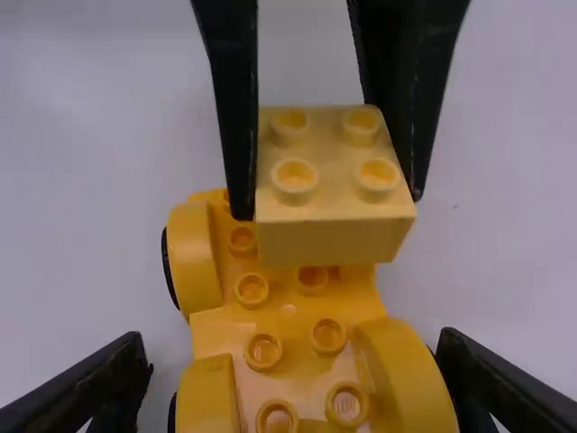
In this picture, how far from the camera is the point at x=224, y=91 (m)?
0.068

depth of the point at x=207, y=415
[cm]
6.9

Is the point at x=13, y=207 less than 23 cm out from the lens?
yes

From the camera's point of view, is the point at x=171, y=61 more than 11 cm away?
yes

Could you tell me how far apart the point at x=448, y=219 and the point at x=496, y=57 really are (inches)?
5.0

